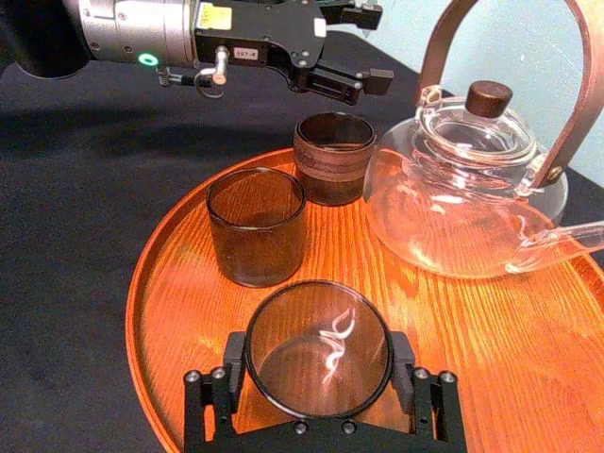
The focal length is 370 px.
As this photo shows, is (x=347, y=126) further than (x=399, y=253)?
Yes

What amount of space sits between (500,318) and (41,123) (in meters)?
0.528

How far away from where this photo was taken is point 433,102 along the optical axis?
0.906 ft

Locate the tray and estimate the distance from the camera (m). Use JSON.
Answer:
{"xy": [490, 321], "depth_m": 0.251}

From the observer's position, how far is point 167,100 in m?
0.499

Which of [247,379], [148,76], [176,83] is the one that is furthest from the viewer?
[148,76]

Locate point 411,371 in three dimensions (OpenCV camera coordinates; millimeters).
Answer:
(46, 59, 157)

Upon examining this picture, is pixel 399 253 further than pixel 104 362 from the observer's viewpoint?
Yes

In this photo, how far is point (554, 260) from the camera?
23.1 centimetres

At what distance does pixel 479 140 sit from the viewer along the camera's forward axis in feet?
0.792

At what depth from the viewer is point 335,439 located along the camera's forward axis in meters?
0.121

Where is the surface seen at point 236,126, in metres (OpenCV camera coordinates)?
(-0.082, -0.127, 0.447)

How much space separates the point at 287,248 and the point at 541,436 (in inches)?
7.05

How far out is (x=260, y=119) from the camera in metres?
0.464

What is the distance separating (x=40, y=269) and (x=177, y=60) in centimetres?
19.2

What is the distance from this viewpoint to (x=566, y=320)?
25.1 cm

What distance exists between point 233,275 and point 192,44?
178 millimetres

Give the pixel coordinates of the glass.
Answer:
[319, 344]

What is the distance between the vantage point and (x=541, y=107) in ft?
1.391
